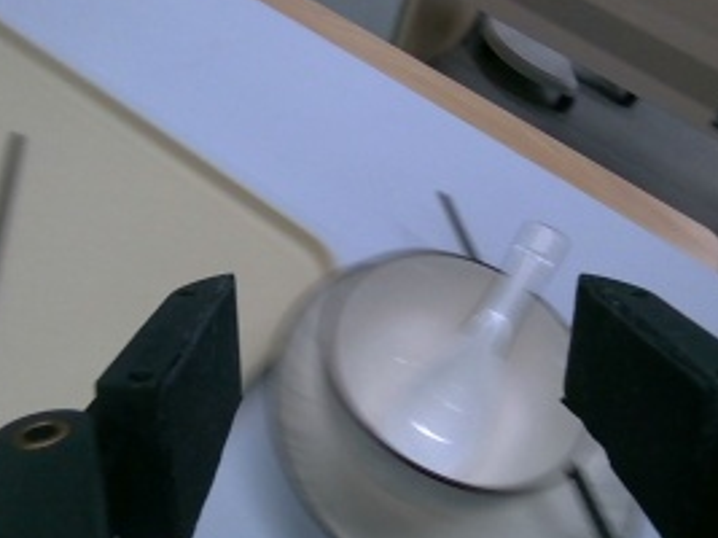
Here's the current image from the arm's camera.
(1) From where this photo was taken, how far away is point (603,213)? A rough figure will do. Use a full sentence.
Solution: In this image, the depth of point (603,213) is roughly 0.46 m.
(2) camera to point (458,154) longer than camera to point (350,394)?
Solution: yep
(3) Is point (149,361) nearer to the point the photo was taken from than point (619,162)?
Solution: yep
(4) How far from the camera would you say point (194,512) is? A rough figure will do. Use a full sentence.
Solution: Along the camera's viewing axis, point (194,512) is 0.08 m out.
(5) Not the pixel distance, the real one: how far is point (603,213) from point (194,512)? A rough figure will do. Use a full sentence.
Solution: The straight-line distance between point (603,213) and point (194,512) is 0.45 m.
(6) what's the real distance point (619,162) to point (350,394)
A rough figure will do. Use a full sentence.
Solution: A straight line from point (619,162) to point (350,394) would be 1.76 m long.
